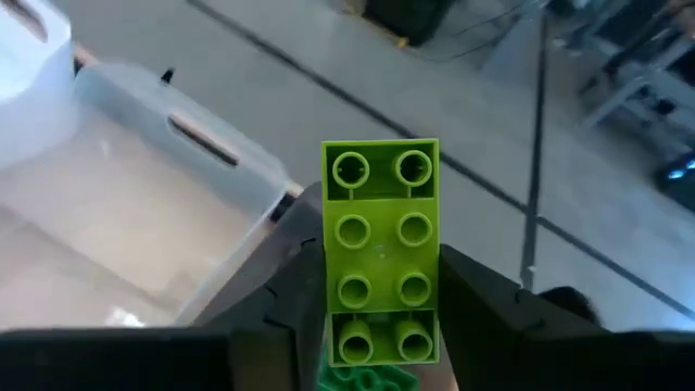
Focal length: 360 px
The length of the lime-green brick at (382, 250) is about 62 millimeters.
